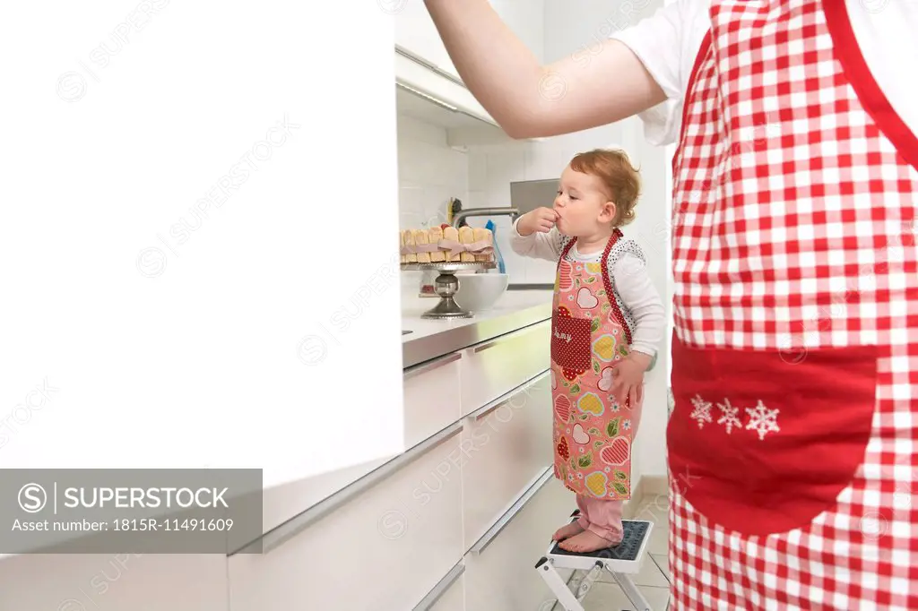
**Question:** Depth of the toddler at (596, 337) from the viewer (cm)? Tell me briefly.
**Answer:** It's roughly 241 cm from the lens.

**Question:** The cake stand at (448, 285) or the point at (246, 289): which one is nearer the camera? Tell me briefly.
**Answer:** It looks like the point at (246, 289) is nearer.

**Question:** Need depth of the white mixing bowl at (480, 290) from the camera. Report lengths in cm. Tell me briefly.
**Answer:** Looks like 264 cm.

